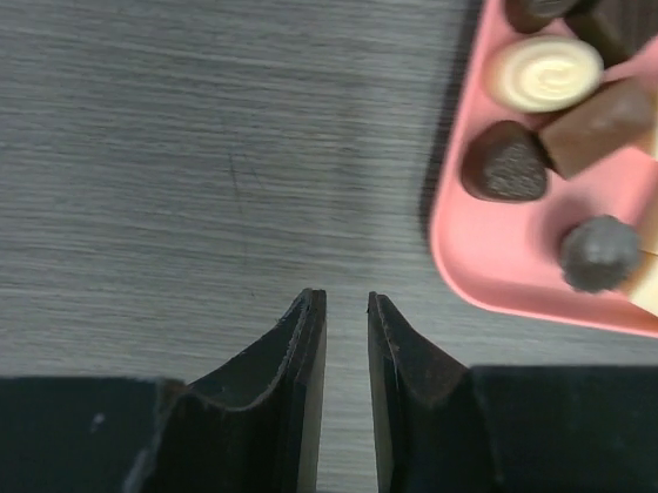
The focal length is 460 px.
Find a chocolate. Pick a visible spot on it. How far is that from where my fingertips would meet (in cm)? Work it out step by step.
Where the fingertips would meet: at (345, 302), depth: about 14.9 cm
Chocolate: at (508, 161), depth: about 15.9 cm
Forward = object depth - fingertip depth = 15.9 - 14.9 = 1.0 cm
Right of the fingertips: about 5.6 cm
Down from the fingertips: about -4.7 cm
Straight-line distance = sqrt(forward^2 + right^2 + down^2) = sqrt(1.0^2 + 5.6^2 + (-4.7)^2) = 7.4 cm
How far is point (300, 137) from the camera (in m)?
0.172
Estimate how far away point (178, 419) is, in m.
0.033
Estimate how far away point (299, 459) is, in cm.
7.4
